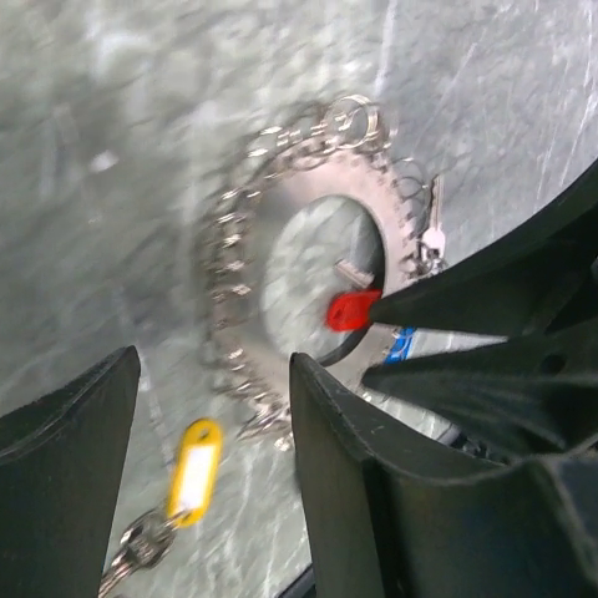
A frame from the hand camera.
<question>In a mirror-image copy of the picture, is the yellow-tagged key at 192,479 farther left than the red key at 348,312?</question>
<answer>No</answer>
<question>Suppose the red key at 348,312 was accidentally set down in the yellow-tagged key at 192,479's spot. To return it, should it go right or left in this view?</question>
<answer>Right</answer>
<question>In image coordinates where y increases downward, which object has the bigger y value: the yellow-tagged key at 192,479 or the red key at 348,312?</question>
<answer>The yellow-tagged key</answer>
